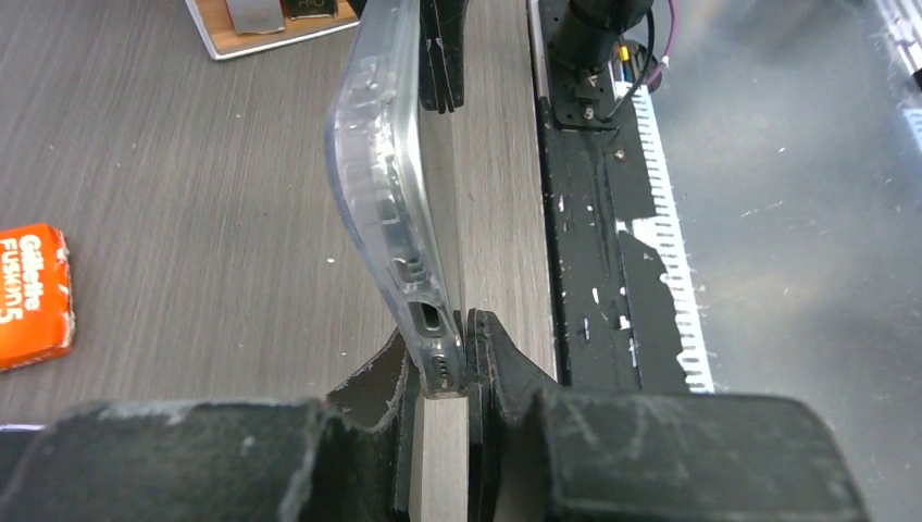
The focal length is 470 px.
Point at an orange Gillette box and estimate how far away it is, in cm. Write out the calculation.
Location: (36, 315)
Edges: (36, 224), (36, 362)
Apparent size = 362 − 224 = 138 px
Physical size ≈ 10.4 cm
Depth = focal length × physical size ÷ apparent size = 470 × 10.4 ÷ 138 = 35.4 cm
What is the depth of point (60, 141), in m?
0.405
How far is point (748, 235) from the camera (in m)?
0.468
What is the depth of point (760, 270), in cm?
45.4
